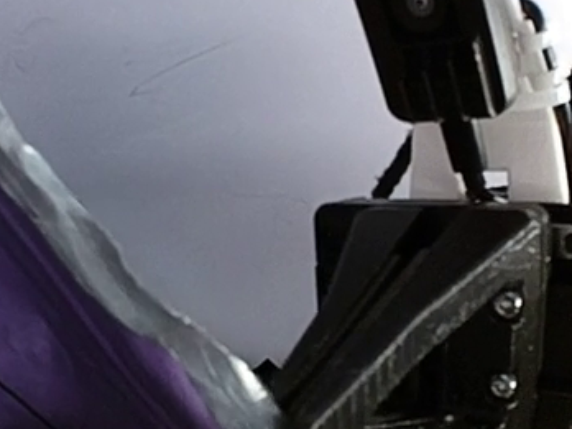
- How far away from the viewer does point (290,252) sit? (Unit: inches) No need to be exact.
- Around 24 inches.
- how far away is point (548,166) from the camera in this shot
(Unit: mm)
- Approximately 160 millimeters.
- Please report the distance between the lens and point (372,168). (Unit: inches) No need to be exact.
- About 22 inches.
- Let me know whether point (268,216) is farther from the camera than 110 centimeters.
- no
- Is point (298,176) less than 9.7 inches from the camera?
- no
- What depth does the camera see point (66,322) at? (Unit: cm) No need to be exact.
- 10 centimeters or so.
